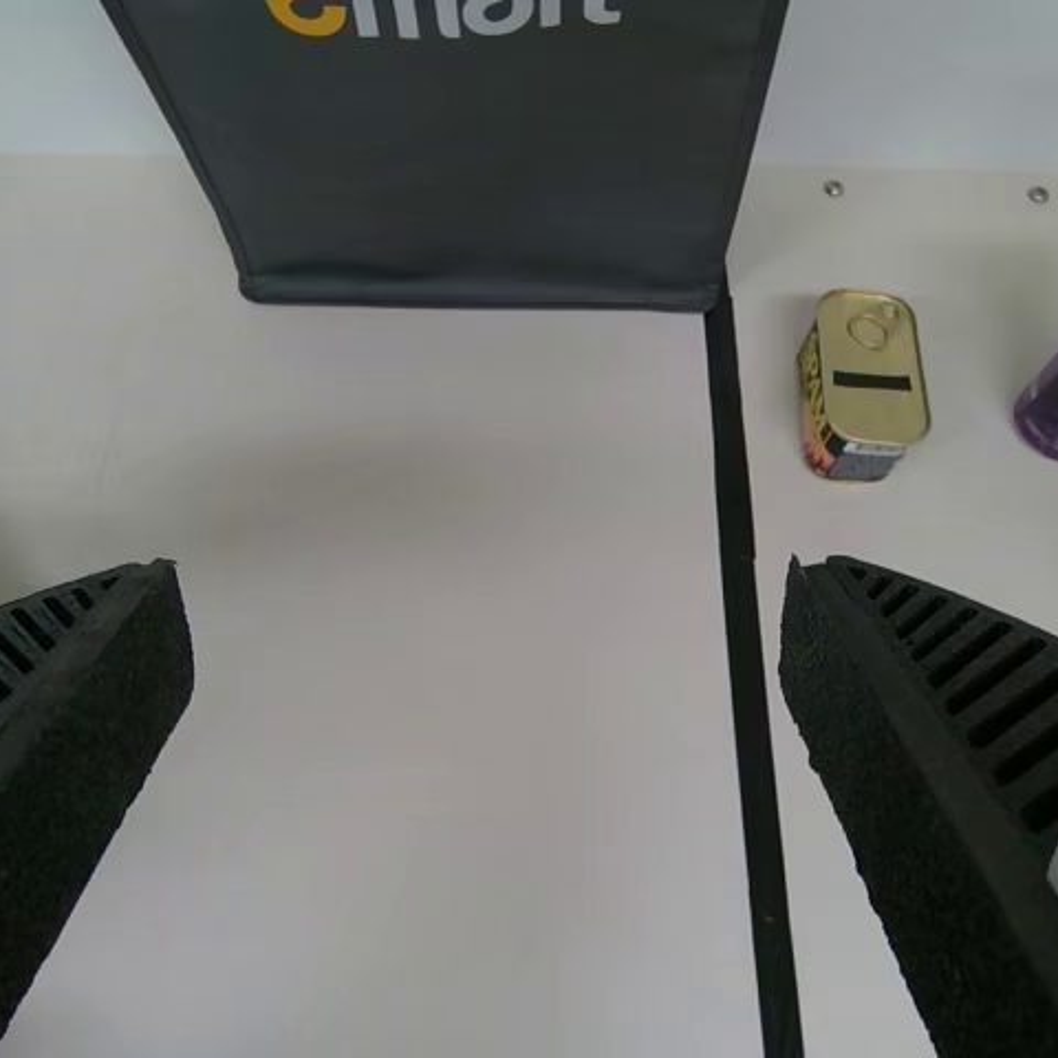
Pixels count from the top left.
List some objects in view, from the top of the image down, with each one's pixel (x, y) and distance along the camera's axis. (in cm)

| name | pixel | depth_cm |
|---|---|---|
| black emart bag | [466, 153] | 44.3 |
| small gold tin can | [865, 400] | 46.3 |

